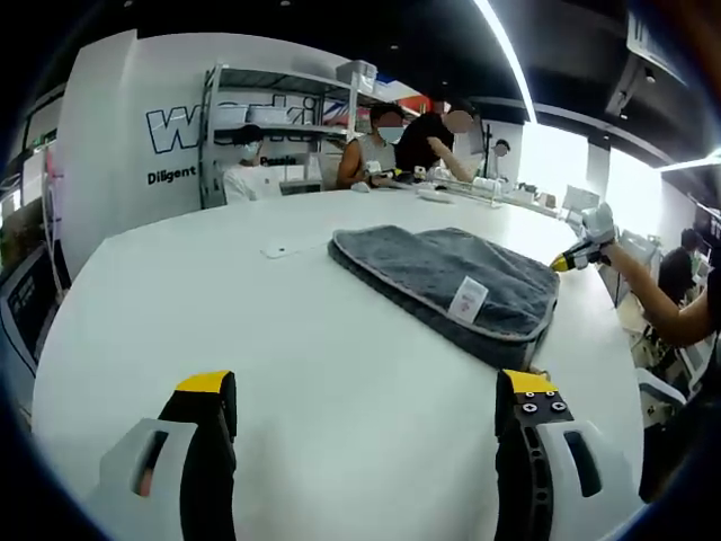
Between the spot at pixel column 215, row 152 and the spot at pixel column 267, row 335, the more distant from the lens is the spot at pixel column 215, row 152.
Seen from the camera, the spot at pixel column 256, row 413 lies at a depth of 13.2 cm.
Along the optical axis, the spot at pixel column 329, row 86 is offset behind the spot at pixel column 400, row 384 by 186.2 cm.
